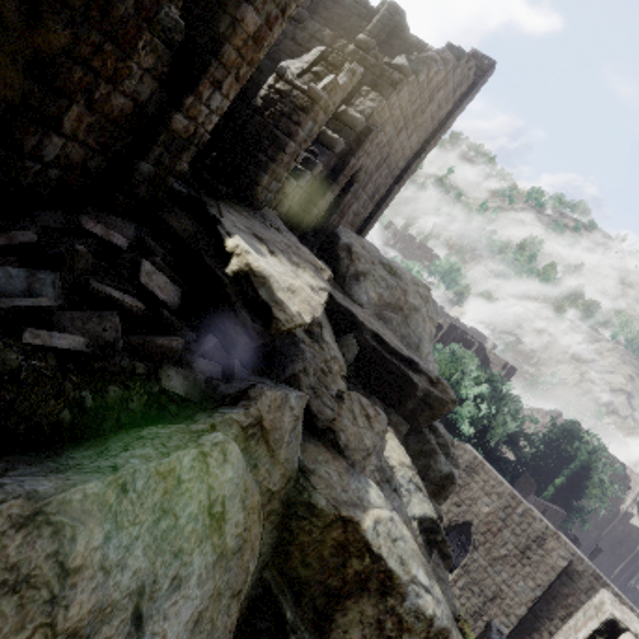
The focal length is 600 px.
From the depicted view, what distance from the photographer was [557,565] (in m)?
30.6

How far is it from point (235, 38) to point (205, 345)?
4.88m

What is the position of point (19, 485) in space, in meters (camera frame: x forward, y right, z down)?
(4.40, -2.24, 1.21)

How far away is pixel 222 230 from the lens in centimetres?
1088

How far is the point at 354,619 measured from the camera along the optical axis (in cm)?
949

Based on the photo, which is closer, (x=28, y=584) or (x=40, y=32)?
(x=28, y=584)

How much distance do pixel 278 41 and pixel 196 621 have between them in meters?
18.0

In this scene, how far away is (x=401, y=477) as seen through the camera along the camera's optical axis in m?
13.9

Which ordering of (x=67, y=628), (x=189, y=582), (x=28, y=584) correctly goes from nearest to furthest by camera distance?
(x=28, y=584) < (x=67, y=628) < (x=189, y=582)

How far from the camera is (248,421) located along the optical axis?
26.6 ft

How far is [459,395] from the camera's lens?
1694 inches

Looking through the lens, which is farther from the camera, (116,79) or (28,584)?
(116,79)

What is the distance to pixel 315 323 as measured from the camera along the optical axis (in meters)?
14.3

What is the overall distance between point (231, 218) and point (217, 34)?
3.93 metres

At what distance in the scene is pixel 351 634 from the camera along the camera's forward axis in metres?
9.46

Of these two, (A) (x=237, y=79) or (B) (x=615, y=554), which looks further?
(B) (x=615, y=554)

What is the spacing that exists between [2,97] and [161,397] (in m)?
4.14

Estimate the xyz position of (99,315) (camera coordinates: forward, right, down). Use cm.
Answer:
(743, -283, -7)

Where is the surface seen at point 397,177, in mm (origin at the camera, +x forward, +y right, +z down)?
(27565, 3545, -6690)

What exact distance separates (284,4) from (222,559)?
27.4ft

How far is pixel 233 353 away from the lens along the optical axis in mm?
9567

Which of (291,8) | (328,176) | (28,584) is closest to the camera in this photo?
(28,584)

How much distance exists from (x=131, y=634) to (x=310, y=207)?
14858 mm
